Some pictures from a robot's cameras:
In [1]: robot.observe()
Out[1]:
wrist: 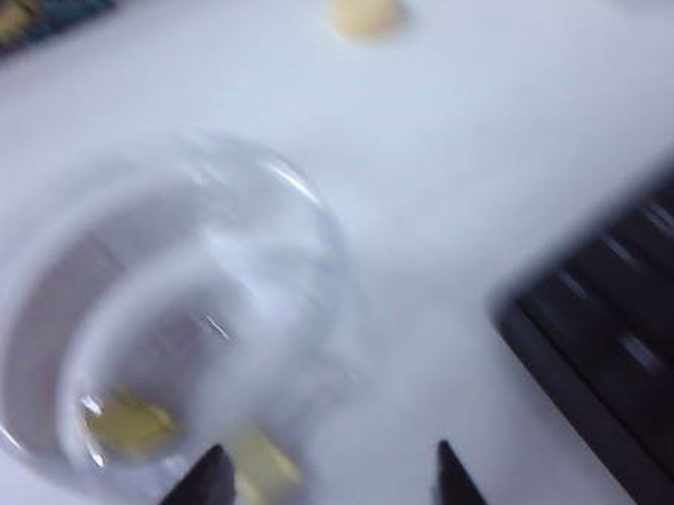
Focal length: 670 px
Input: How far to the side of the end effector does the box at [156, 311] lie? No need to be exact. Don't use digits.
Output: three inches to the left
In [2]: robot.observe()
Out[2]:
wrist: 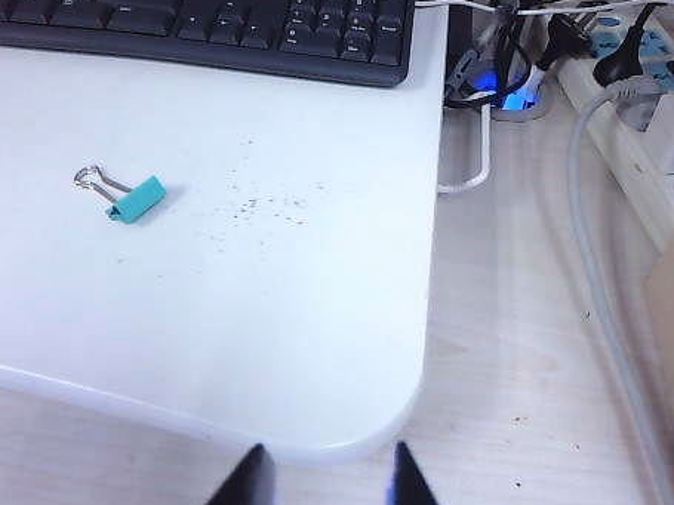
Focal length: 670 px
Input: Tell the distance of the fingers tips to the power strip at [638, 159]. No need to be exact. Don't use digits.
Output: sixteen inches
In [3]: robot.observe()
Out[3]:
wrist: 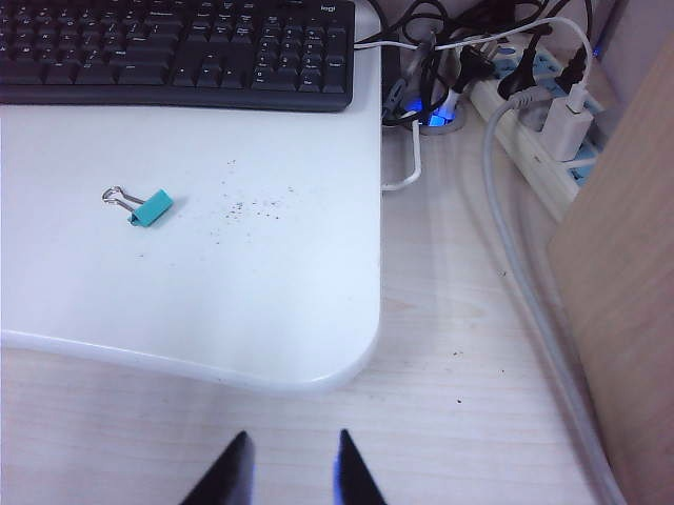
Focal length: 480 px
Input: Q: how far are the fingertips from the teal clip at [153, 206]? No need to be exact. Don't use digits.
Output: ten inches
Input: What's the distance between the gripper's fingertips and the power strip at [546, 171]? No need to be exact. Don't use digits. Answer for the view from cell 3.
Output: fifteen inches
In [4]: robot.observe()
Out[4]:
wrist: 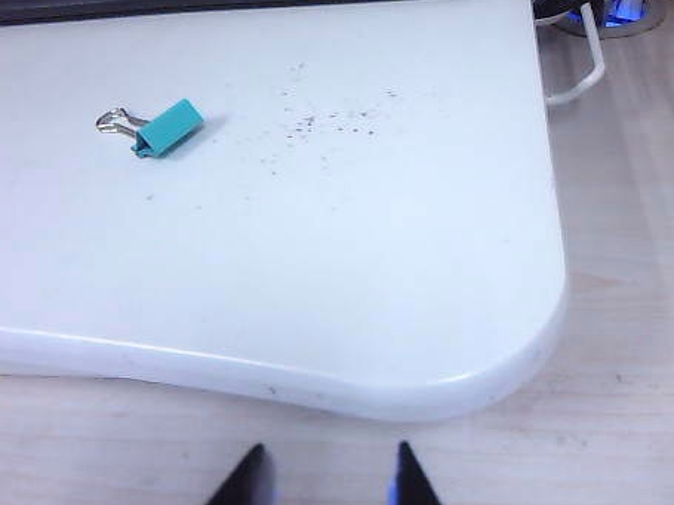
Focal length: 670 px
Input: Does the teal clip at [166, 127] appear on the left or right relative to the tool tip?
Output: left
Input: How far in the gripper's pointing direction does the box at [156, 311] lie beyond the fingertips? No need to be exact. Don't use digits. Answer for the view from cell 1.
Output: five inches
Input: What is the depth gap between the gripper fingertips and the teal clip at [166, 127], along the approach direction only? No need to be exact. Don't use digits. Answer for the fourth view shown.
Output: seven inches
